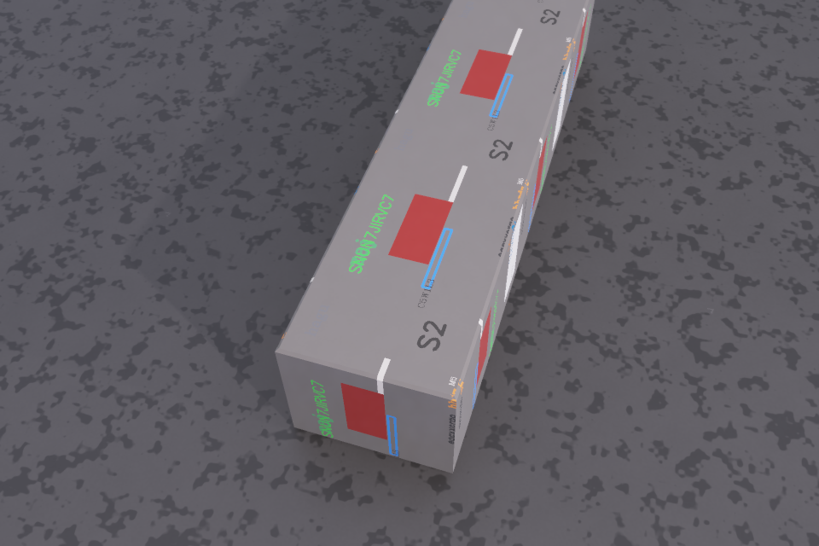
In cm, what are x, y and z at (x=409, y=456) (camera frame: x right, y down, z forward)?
(0.0, 4.7, 21.5)

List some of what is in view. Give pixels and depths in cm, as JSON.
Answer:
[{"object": "box", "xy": [435, 235], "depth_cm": 21.6}]

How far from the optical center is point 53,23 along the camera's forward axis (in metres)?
0.341

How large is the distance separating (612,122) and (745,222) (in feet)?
0.195

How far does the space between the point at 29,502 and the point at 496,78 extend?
0.174m

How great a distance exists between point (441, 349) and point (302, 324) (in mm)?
34

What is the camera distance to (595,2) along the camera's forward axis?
13.53 inches

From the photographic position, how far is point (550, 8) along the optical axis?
0.277m

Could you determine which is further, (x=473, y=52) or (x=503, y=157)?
(x=473, y=52)

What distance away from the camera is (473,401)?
0.726 feet

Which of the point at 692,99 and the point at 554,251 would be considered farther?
the point at 692,99

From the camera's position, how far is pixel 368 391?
0.195 metres

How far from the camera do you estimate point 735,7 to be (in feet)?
1.116

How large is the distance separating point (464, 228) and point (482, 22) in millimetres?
90

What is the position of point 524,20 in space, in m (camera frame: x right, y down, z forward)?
(0.037, -0.082, 0.273)

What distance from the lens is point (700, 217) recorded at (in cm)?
26.9

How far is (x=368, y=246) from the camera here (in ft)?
0.701

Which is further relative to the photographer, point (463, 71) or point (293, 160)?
point (293, 160)
